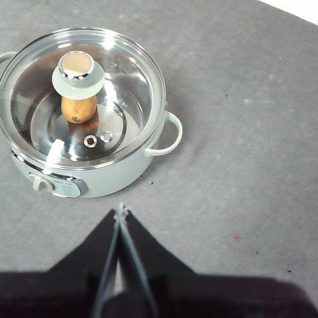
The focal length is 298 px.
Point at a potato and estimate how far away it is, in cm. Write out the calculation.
Pixel: (79, 109)
Edges: (61, 110), (96, 109)
Span in pixels = √((96 - 61)² + (110 - 109)²) = 35 px
Physical span ≈ 5.3 cm
Distance from the camera = focal length · physical span / span in pixels = 298 · 5.3 / 35 = 45.1 cm
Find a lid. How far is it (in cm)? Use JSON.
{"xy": [81, 93], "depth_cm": 38.8}
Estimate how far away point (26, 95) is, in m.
0.474
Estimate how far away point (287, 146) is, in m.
0.547
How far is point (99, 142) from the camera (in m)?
0.510
